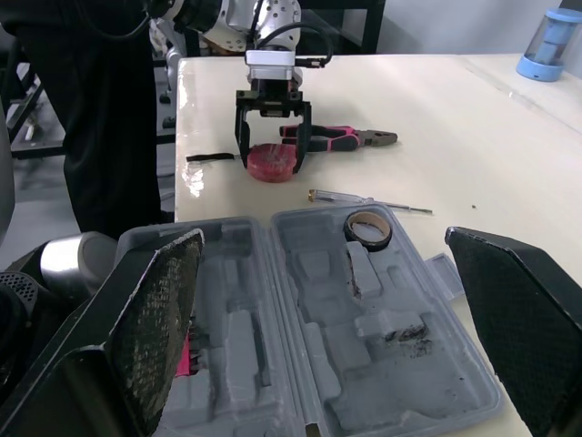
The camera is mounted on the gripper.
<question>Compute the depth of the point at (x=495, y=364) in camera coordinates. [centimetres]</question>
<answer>Looks like 7.8 centimetres.</answer>
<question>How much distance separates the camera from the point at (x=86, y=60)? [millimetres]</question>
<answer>It's about 662 millimetres away.</answer>
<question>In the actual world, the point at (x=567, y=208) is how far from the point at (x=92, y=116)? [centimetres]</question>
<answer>About 83.4 centimetres, straight-line.</answer>
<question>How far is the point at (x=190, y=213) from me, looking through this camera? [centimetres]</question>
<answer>Approximately 36.0 centimetres.</answer>
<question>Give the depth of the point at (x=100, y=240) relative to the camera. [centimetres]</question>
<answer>It's roughly 37.6 centimetres from the lens.</answer>
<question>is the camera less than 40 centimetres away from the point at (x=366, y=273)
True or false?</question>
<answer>True.</answer>
